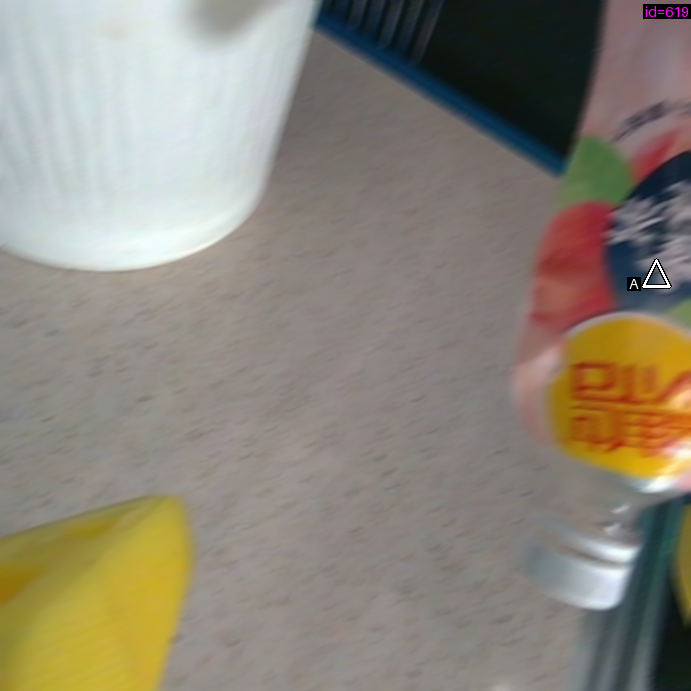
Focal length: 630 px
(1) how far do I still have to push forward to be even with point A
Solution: about 0.08 m
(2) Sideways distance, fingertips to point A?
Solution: right: 0.06 m
